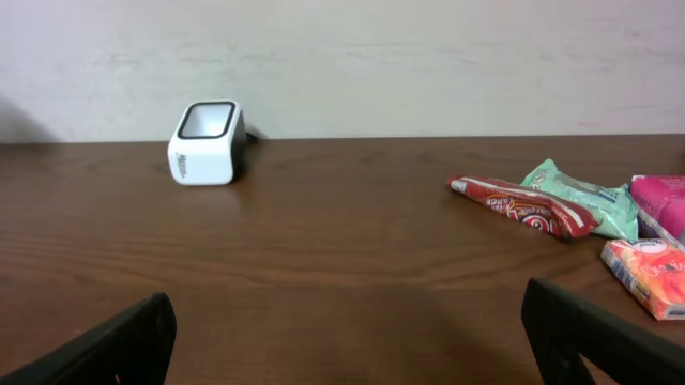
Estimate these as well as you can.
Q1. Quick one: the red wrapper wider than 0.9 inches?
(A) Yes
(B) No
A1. (A)

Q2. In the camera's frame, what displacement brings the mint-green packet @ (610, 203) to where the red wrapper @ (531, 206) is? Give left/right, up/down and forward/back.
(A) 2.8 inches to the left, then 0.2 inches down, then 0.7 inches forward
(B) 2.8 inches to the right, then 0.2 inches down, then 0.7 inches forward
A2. (A)

